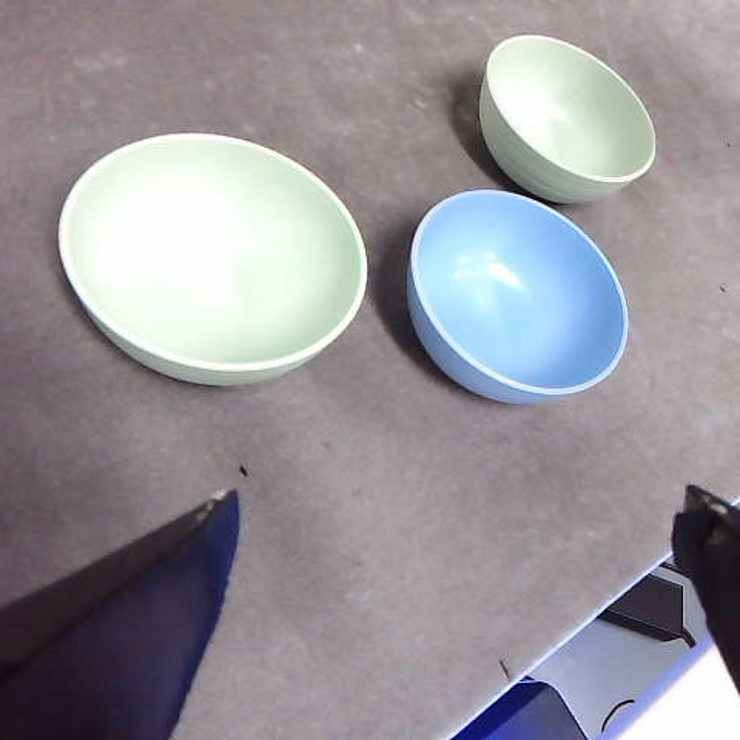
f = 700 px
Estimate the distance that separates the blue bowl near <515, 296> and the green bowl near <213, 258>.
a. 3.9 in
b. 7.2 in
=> b. 7.2 in
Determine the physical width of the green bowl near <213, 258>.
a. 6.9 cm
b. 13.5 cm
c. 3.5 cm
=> b. 13.5 cm
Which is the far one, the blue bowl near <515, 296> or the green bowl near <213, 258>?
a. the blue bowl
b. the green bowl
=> a. the blue bowl
